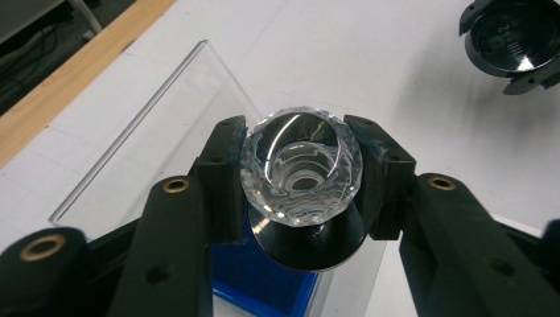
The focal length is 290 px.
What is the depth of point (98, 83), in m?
0.32
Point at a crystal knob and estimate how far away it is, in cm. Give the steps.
Pixel: (300, 152)
Opposite edges: (301, 107), (301, 226)
Apparent size = 226 − 107 = 119 px
Actual size ≈ 4.2 cm
Depth = focal length × actual size / apparent size = 290 × 4.2 / 119 = 10.2 cm
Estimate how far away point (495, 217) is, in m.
0.20
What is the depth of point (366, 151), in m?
0.10
